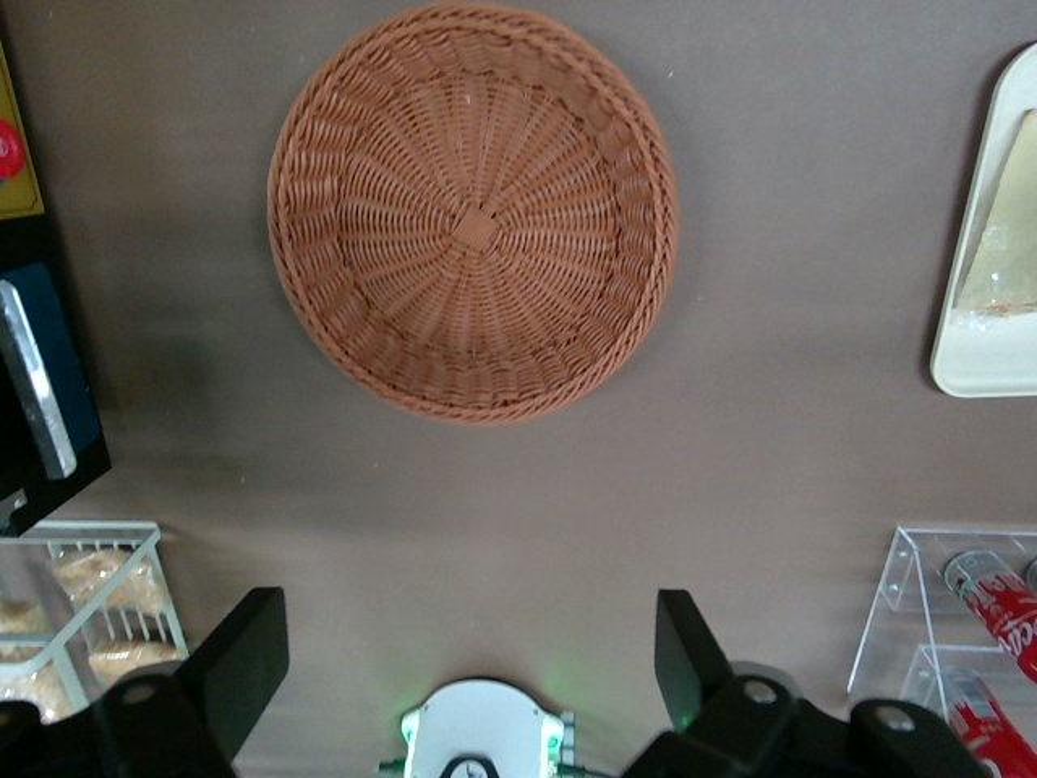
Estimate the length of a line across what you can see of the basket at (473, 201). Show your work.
Actual size: about 28.9 cm
Opposite edges: (269, 213), (676, 213)
Size in the image = 676 - 269 = 407 px
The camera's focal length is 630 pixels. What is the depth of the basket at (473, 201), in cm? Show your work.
Depth = focal length * actual size / size in the image = 630 * 28.9 / 407 = 44.7 cm
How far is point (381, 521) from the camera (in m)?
0.62
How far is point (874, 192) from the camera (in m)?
0.47
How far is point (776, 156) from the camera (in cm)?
46.6
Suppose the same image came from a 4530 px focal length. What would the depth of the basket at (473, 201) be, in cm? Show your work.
Depth = focal length * actual size / size in the image = 4530 * 28.9 / 407 = 321.7 cm
